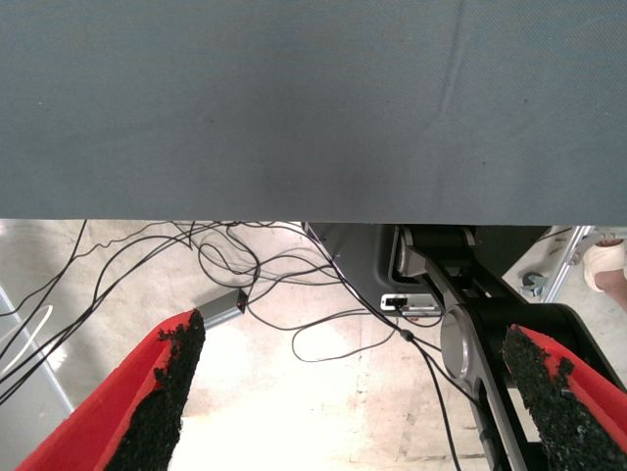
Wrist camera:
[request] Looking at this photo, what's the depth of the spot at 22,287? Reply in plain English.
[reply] 1.271 meters.
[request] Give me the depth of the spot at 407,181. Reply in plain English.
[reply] Estimated at 0.229 meters.
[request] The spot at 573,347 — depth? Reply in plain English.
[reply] Somewhere near 0.497 meters.
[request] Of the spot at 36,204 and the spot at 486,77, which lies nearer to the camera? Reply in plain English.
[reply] The spot at 486,77 is closest.
